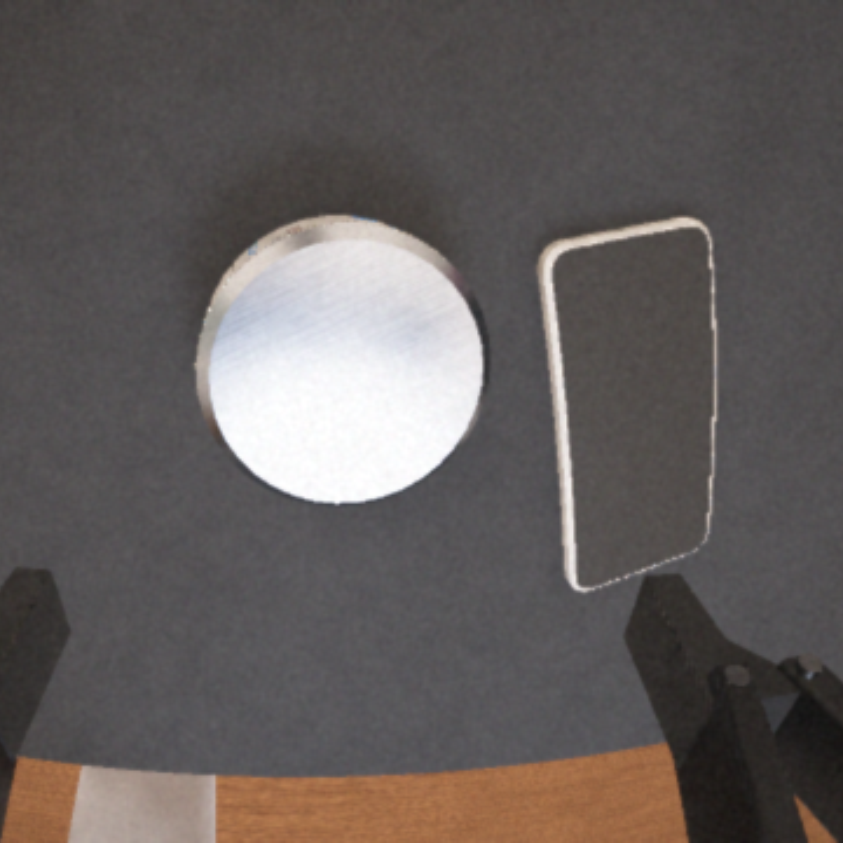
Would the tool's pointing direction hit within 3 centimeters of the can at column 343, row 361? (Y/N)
Y.

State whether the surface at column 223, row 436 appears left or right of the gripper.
left

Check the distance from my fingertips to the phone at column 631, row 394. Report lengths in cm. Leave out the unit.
16.1

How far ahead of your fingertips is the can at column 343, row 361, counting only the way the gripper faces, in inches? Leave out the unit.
3.2

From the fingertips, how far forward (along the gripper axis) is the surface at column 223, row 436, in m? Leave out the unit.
0.076

